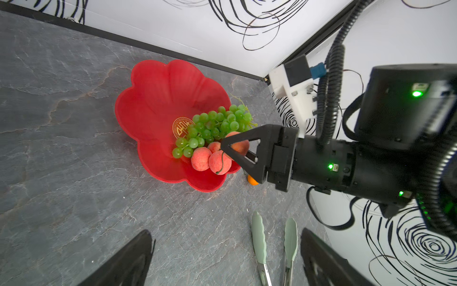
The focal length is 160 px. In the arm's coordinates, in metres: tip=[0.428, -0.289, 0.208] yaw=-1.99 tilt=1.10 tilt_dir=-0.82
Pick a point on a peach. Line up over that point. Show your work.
Peach: at (238, 146)
Going straight down, the gripper lands at: (141, 238)
Gap right in the image ≈ 0.074 m
Gap up in the image ≈ 0.109 m
Image right, in the arm's axes = (cos(yaw), sin(yaw)) = (cos(-1.99), sin(-1.99)) = (-0.407, -0.913)
Image up, in the arm's axes = (-sin(yaw), cos(yaw)) = (0.913, -0.407)
Move = gap right × image right + gap up × image up = 0.074 × (-0.407, -0.913) + 0.109 × (0.913, -0.407) = (0.069, -0.112) m
Goal = tip + move = (0.428, -0.289) + (0.069, -0.112) = (0.497, -0.401) m
Length of the move = √(0.069² + (-0.112)²) = 0.132 m
Lined up before moving (within 0.02 m)? 0.132 ≥ 0.02, so no
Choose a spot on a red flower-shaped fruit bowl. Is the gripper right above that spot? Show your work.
Red flower-shaped fruit bowl: at (158, 104)
Going straight down, the gripper lands at: (141, 238)
Gap right in the image ≈ -0.021 m (as if seen from straight overhead; perspective puts the point's pixel right of the landing spot)
Gap up in the image ≈ 0.219 m
Image right, in the arm's axes = (cos(yaw), sin(yaw)) = (cos(-1.99), sin(-1.99)) = (-0.407, -0.913)
Image up, in the arm's axes = (-sin(yaw), cos(yaw)) = (0.913, -0.407)
Move = gap right × image right + gap up × image up = -0.021 × (-0.407, -0.913) + 0.219 × (0.913, -0.407) = (0.208, -0.070) m
Goal = tip + move = (0.428, -0.289) + (0.208, -0.070) = (0.636, -0.359) m
Length of the move = √(0.208² + (-0.070)²) = 0.219 m
Lined up (within 0.02 m)? 0.219 ≥ 0.02, so no
